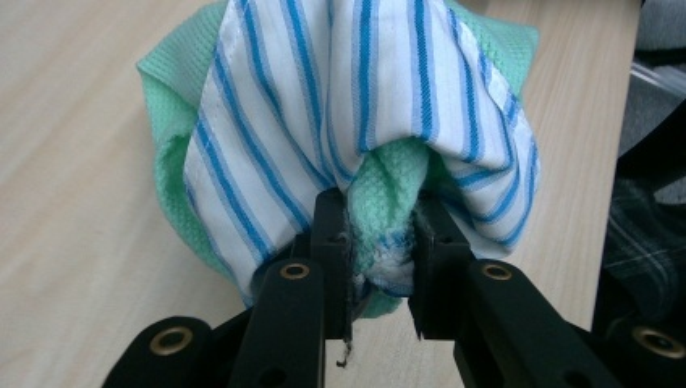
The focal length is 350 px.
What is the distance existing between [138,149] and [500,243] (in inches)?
6.68

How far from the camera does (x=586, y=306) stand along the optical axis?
0.185 m

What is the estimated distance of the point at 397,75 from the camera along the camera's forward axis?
0.075 metres

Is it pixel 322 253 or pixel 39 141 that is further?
pixel 39 141

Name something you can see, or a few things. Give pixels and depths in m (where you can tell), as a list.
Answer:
- striped cloth (324, 97)
- green cloth (390, 183): 0.088 m

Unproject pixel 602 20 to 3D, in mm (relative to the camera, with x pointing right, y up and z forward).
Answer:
(187, 126, 251)

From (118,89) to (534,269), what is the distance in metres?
0.240

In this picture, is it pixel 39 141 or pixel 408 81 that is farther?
pixel 39 141

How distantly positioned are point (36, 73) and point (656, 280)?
0.406 m

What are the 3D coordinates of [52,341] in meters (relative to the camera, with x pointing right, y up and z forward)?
(-0.121, -0.062, 0.146)

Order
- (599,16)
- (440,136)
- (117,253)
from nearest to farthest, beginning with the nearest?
(440,136)
(117,253)
(599,16)

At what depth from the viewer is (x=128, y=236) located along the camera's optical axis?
16.2cm

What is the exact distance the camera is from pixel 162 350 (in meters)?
0.055

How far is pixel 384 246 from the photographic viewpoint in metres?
0.088

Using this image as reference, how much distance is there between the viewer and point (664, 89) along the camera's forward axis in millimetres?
1204

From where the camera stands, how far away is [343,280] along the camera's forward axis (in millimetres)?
77

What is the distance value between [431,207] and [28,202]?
7.13 inches

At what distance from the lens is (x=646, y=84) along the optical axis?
1.200m
